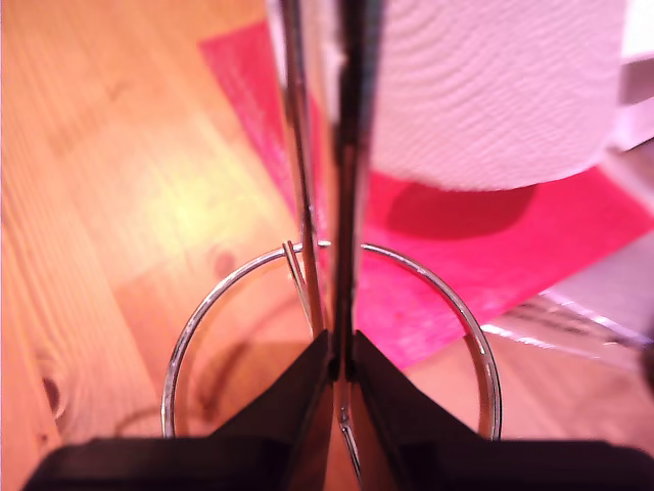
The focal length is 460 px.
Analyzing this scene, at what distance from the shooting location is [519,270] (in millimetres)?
225

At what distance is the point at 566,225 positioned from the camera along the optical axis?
0.23m

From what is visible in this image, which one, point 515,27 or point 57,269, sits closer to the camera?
point 515,27

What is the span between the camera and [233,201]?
0.26m

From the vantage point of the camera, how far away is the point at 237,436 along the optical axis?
0.253 feet

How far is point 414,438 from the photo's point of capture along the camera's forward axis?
7.7 centimetres

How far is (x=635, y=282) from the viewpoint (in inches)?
8.59

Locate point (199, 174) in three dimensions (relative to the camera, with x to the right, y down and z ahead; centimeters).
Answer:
(-7.9, -4.3, 27.3)

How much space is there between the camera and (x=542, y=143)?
0.15 m

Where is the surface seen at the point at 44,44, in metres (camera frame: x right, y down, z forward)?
(-0.215, -0.151, 0.343)

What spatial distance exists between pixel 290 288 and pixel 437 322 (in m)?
0.07

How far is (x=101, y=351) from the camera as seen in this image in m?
0.23

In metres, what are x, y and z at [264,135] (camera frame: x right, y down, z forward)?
(-0.043, -0.068, 0.282)

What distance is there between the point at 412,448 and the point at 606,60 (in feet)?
0.42

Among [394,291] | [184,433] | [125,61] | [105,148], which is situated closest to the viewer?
[184,433]

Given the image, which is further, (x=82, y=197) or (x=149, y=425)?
(x=82, y=197)

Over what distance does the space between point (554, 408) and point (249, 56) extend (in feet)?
0.91

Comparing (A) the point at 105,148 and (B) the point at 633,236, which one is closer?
(B) the point at 633,236

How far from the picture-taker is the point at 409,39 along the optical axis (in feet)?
0.45

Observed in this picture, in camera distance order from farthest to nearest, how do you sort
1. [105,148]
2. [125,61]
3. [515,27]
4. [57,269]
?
[125,61] → [105,148] → [57,269] → [515,27]

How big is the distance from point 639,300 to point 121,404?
242 millimetres

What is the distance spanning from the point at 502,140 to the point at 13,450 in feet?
0.79

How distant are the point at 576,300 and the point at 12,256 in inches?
11.56
